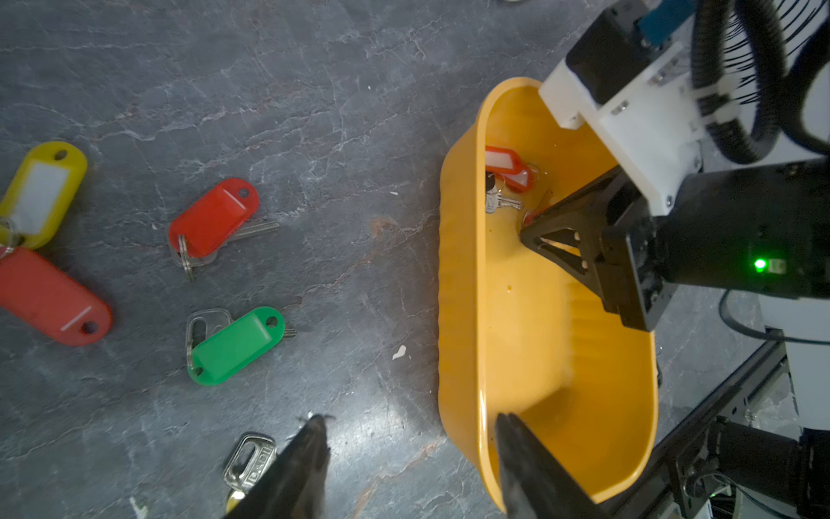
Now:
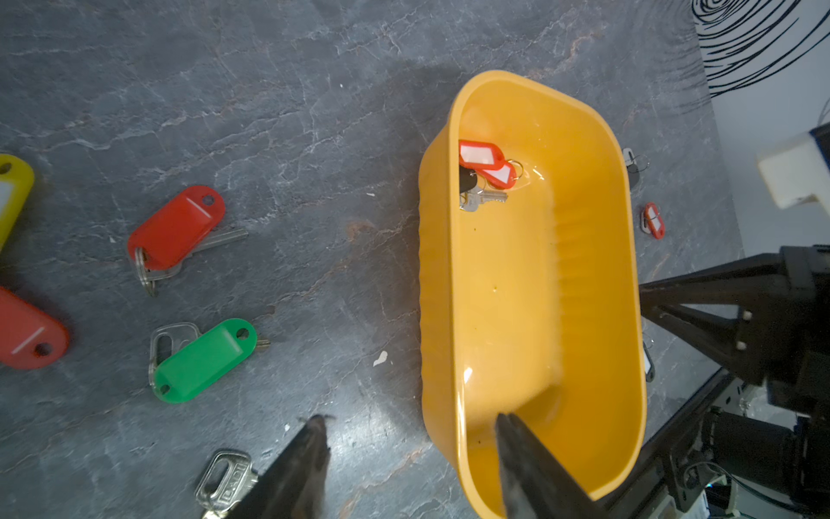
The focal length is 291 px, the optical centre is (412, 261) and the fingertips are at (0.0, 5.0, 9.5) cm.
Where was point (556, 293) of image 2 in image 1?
[567, 296]
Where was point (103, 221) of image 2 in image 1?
[147, 208]
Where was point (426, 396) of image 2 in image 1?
[442, 391]
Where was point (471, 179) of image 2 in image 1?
[490, 181]
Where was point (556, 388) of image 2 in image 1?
[567, 390]
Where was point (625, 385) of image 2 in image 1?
[636, 388]
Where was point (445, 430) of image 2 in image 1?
[464, 423]
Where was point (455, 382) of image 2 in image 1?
[478, 375]
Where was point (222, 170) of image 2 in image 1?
[256, 164]
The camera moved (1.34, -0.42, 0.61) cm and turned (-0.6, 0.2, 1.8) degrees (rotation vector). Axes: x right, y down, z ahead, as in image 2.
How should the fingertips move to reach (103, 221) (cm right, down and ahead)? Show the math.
In image 1: (147, 208)
Lens distortion: small
Corrected for the turn = (147, 208) rotated by (0.6, -0.2, -1.8) degrees = (143, 213)
Disparity in x = 143 - 103 = 40 px
Pixels from centre = 143 - 412 = -269 px
Depth = (focal length * move right - pixels from centre * move ahead) / disparity = (291 * 1.34 - (-269) * 0.61) / 40 = (389.94 - (-164.09)) / 40 = 554.03 / 40 = 13.9 cm
Right of the camera = (x - centre x) * depth / focal length = (103 - 412) * 13.9 / 291 = -14.8 cm
Down from the camera = (y - centre y) * depth / focal length = (221 - 261) * 13.9 / 291 = -1.9 cm
Offset = (right, down, depth) - fingertips = (-14.8, -1.9, 13.9) - (0.0, 5.0, 9.5) = (-14.8, -6.9, 4.4) cm
Would the fingertips close on that exact spot? no
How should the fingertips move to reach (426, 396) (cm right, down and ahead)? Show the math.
In image 1: (442, 391)
Lens distortion: small
Corrected for the turn = (442, 391) rotated by (0.6, -0.2, -1.8) degrees = (445, 386)
Disparity in x = 445 - 426 = 19 px
Pixels from centre = 445 - 412 = 33 px
Depth = (focal length * move right - pixels from centre * move ahead) / disparity = (291 * 1.34 - 33 * 0.61) / 19 = (389.94 - 20.13) / 19 = 369.81 / 19 = 19.5 cm
Right of the camera ≈ 0.9 cm
Down from the camera ≈ 8.4 cm
Offset = (right, down, depth) - fingertips = (0.9, 8.4, 19.5) - (0.0, 5.0, 9.5) = (0.9, 3.4, 10.0) cm
Would the fingertips close on that exact spot? no
